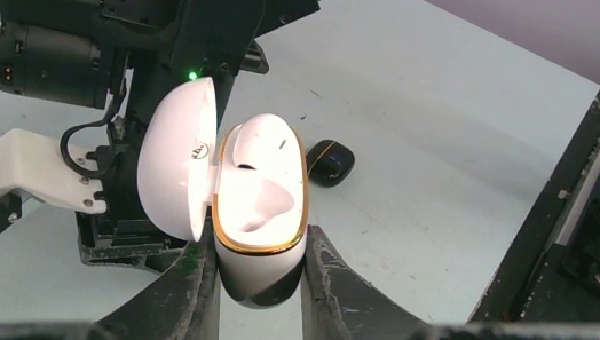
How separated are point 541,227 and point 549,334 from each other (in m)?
0.530

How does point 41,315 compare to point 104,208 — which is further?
point 41,315

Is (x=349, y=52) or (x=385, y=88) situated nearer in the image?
(x=385, y=88)

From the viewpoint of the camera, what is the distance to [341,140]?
1.779 feet

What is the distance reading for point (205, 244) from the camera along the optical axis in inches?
4.70

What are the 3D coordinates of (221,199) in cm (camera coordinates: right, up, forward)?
(-1.9, -0.7, 11.5)

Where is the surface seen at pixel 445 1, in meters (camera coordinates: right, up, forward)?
(0.237, 0.275, 0.818)

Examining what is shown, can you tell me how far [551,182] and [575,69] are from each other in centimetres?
29.5

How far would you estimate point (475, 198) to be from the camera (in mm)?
517

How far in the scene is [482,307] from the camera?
0.438 metres

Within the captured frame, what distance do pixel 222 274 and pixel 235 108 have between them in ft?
1.463

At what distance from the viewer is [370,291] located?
0.307 ft

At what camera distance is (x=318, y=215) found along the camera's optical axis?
0.468 m

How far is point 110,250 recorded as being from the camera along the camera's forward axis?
292mm

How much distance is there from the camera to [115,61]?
247mm

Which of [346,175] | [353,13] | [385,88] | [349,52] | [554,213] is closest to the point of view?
[346,175]

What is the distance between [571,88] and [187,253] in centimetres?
70.3

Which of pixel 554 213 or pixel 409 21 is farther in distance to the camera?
pixel 409 21

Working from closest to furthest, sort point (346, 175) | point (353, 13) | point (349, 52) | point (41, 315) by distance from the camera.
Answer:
point (41, 315), point (346, 175), point (349, 52), point (353, 13)

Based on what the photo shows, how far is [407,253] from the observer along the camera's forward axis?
45.6 centimetres

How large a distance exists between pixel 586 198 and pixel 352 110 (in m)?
0.268

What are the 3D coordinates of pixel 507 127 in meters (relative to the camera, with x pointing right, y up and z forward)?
(0.249, 0.051, 0.604)

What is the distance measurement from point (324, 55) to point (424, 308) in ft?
1.162
